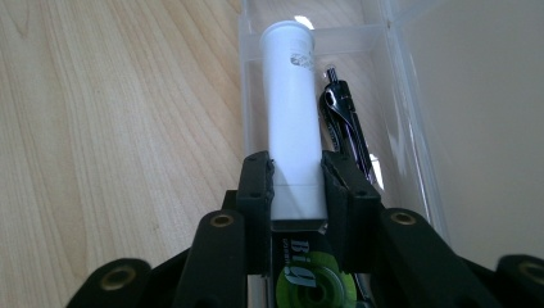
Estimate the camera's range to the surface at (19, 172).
13.9 cm

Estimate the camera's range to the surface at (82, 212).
13.3 cm

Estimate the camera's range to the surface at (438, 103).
14.1 cm

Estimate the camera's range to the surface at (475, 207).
12.7 cm

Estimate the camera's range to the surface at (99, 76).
15.2 cm

